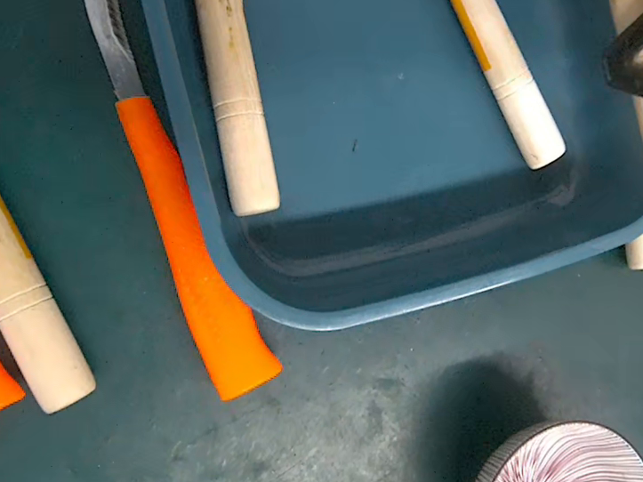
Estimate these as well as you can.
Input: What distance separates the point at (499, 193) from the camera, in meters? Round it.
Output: ~0.34 m
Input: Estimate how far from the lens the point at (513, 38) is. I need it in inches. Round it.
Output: ~13 in
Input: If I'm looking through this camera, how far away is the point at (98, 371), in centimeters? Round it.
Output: ~31 cm
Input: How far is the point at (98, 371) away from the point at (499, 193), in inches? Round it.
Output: ~9 in
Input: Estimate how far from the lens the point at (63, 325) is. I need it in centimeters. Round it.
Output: ~29 cm
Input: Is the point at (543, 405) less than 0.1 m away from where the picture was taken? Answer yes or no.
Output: No
